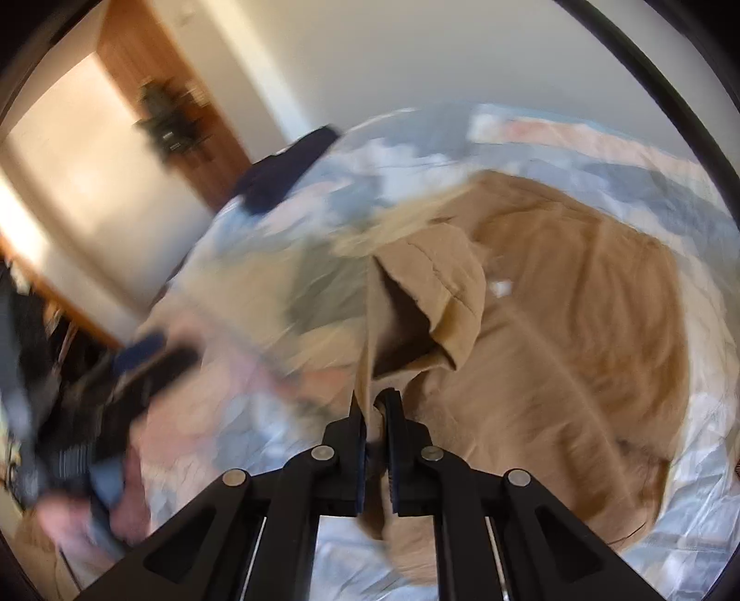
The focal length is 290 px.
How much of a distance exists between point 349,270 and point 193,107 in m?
1.452

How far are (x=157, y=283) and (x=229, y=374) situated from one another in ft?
6.739

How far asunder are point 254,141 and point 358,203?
98.3 centimetres

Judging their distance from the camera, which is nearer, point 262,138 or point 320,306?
point 320,306

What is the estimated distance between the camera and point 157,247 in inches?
65.00

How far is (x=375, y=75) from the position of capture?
2.113 feet

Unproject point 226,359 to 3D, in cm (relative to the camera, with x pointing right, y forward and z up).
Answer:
(-20.2, 36.6, -5.4)

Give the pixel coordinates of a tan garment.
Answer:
(555, 324)

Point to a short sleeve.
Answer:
[443, 296]

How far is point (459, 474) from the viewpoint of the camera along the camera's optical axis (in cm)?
6.5

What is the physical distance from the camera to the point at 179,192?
1.585 m

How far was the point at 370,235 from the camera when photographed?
388 mm

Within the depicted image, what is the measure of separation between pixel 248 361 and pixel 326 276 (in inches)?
6.09

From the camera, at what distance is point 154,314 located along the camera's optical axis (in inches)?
20.90

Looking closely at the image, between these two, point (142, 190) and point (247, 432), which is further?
point (142, 190)

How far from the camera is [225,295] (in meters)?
0.431

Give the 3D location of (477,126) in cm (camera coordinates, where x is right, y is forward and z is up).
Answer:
(16.5, 34.1, 29.7)

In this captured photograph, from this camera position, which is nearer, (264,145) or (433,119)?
(433,119)

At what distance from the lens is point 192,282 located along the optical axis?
1.679ft
